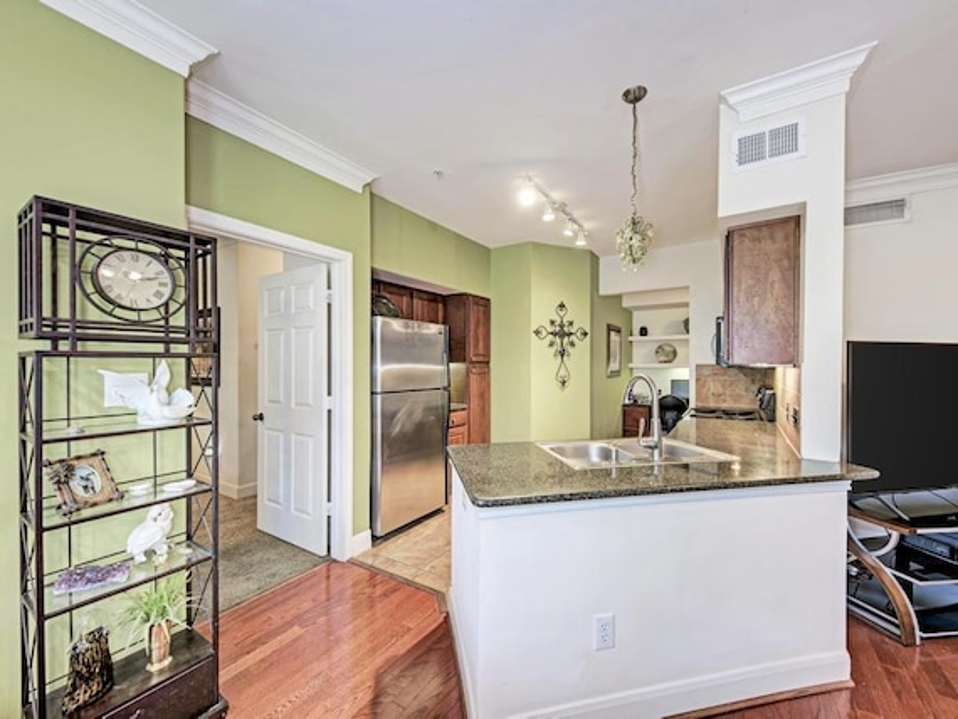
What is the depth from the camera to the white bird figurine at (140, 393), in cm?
157.2
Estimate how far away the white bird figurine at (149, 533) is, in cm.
157.0
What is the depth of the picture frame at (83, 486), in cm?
143.1
